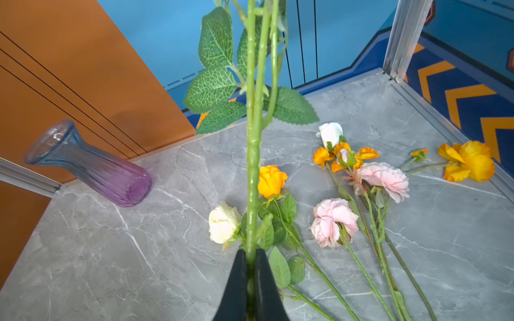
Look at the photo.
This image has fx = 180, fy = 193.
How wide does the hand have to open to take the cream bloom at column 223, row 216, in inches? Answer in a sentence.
The span of the cream bloom at column 223, row 216 from edge to edge is 2.3 in.

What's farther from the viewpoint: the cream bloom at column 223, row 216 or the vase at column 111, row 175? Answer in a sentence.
Measured from the camera, the farther of the cream bloom at column 223, row 216 and the vase at column 111, row 175 is the vase.

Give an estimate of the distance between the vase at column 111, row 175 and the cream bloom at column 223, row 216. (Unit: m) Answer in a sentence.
The actual distance between the vase at column 111, row 175 and the cream bloom at column 223, row 216 is close to 0.298 m.

